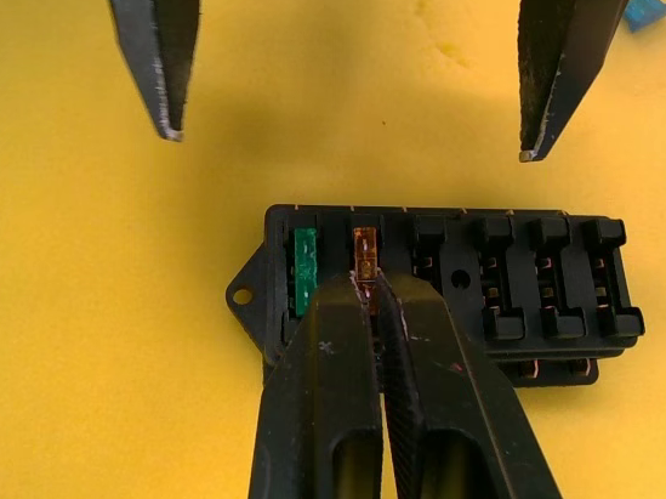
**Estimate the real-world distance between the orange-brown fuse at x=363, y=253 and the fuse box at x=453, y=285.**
0.024 m.

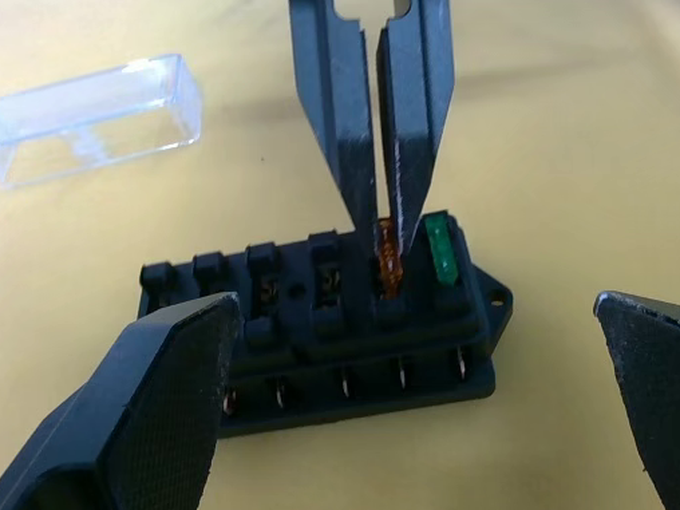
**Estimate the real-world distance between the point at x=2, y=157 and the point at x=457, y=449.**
0.225 m.

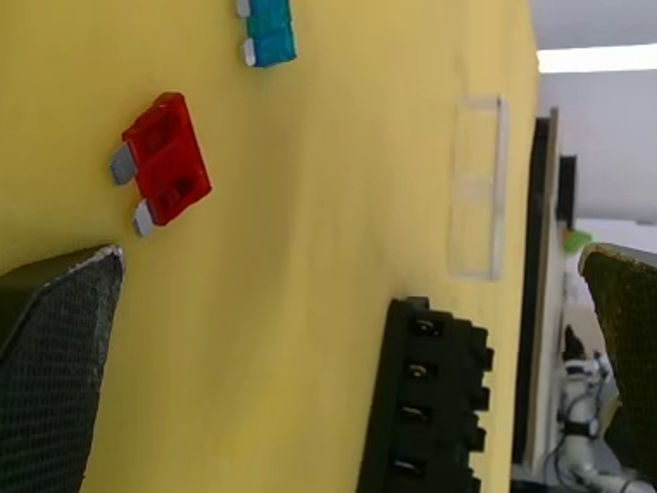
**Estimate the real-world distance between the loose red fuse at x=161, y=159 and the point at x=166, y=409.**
0.042 m.

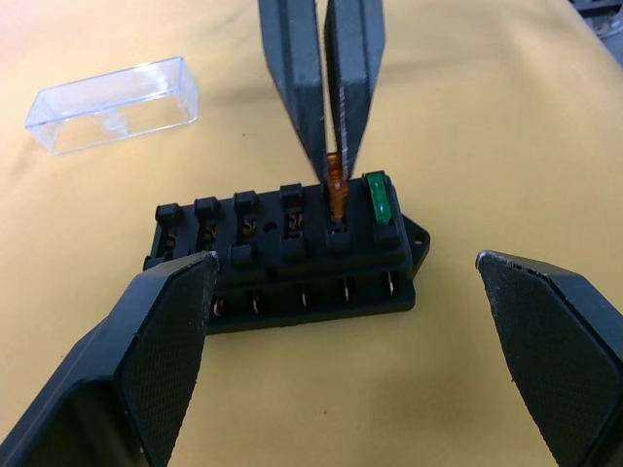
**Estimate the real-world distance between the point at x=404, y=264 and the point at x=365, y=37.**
0.068 m.

